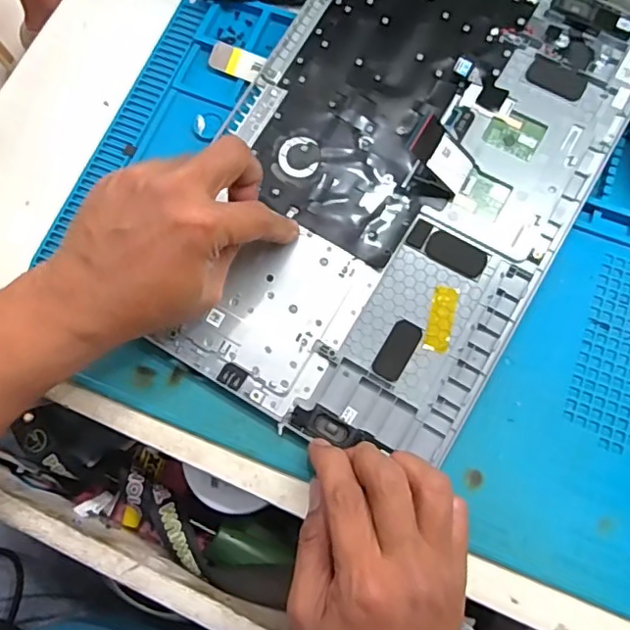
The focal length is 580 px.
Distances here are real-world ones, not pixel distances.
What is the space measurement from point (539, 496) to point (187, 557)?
0.769 feet

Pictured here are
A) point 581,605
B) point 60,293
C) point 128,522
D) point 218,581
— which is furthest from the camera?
point 128,522

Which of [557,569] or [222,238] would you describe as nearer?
[222,238]

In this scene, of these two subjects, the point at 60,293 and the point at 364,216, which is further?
the point at 364,216

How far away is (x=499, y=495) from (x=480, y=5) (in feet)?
1.114

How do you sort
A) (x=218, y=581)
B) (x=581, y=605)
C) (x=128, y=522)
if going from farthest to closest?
1. (x=128, y=522)
2. (x=218, y=581)
3. (x=581, y=605)

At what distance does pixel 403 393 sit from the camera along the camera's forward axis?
368mm

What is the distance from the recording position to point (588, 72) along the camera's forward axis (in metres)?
0.402

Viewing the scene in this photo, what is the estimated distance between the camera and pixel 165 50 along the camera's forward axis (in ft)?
1.456

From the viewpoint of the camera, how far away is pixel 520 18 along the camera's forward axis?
16.33 inches

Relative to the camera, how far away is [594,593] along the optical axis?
0.348m

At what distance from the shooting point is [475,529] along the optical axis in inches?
13.98

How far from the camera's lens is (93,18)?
0.453 meters

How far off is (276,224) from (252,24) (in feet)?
0.701

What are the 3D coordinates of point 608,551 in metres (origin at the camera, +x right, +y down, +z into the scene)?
(0.173, 0.140, 0.354)

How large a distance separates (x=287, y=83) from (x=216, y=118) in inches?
2.32

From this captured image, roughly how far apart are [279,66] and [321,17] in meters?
0.050

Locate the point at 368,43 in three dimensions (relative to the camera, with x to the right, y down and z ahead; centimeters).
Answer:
(3.9, -19.8, 41.8)

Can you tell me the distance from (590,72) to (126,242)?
0.332m

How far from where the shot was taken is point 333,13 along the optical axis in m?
0.423

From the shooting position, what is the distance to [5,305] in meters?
0.298

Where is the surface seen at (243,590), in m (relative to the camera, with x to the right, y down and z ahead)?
(-0.050, 0.188, 0.397)

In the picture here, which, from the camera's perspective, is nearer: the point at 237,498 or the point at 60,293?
the point at 60,293
